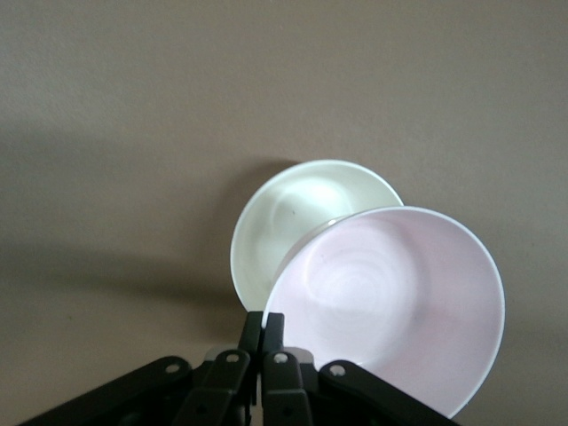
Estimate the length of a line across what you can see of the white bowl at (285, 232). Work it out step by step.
Real size ≈ 10.9 cm
Opposite edges: (231, 271), (366, 169)
Apparent size = √((366 − 231)² + (271 − 169)²) = 169 px
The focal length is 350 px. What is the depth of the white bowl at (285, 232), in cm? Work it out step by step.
Depth = focal length × real size / apparent size = 350 × 10.9 / 169 = 22.6 cm
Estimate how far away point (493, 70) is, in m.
0.256
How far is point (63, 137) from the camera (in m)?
0.205
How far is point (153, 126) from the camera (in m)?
0.214
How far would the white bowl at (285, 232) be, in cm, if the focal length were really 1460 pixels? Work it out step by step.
Depth = focal length × real size / apparent size = 1460 × 10.9 / 169 = 94.2 cm
